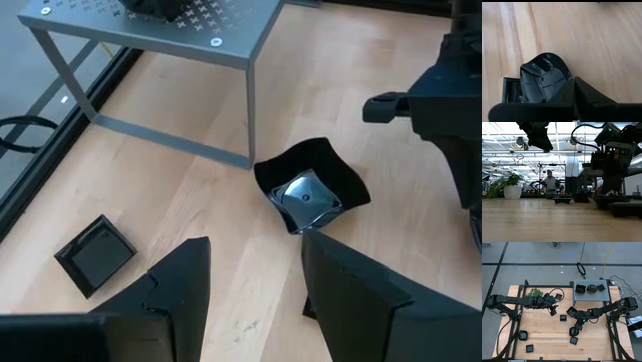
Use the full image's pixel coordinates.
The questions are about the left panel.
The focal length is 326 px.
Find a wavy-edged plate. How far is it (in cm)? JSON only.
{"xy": [310, 190], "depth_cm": 34.3}
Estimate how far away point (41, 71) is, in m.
1.824
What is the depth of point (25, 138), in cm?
154.6
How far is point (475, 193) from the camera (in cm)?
26.7
